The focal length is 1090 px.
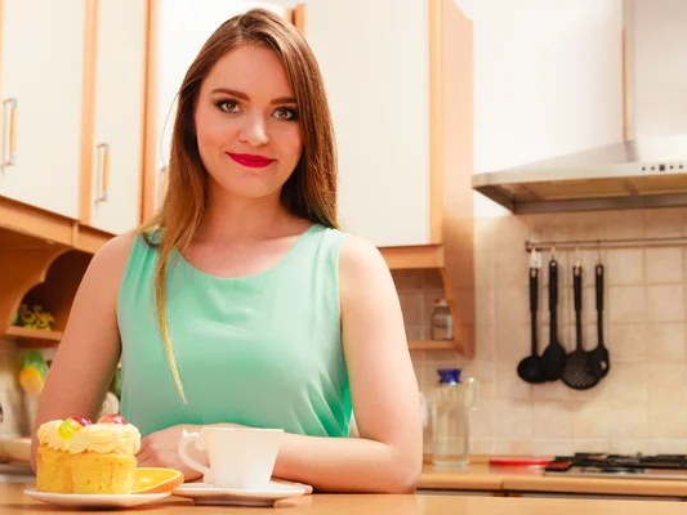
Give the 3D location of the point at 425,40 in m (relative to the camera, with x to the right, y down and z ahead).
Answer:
(0.24, -0.63, 3.16)

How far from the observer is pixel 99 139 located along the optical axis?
9.34 feet

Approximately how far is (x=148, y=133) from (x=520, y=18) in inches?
48.2

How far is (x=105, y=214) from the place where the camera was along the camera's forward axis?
285 centimetres

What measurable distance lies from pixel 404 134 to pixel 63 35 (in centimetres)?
100

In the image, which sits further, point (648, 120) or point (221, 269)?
point (648, 120)

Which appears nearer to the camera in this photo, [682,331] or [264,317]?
[264,317]

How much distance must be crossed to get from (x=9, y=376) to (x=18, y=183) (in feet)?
2.54

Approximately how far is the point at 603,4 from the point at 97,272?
7.85ft

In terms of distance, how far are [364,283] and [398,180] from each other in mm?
1824

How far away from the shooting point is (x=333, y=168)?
141cm

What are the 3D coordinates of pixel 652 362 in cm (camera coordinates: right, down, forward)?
(91, 31, 320)

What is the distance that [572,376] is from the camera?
3.25 metres

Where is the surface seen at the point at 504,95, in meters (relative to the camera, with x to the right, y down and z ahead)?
(0.50, -0.51, 3.42)

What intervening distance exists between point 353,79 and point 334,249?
1.91 metres

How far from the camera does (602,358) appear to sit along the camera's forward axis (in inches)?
127

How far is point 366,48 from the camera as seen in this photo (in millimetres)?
3205

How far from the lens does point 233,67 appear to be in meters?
1.34

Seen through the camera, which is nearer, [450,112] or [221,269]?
[221,269]

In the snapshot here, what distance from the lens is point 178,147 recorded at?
4.67 feet

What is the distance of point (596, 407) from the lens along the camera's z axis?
127 inches
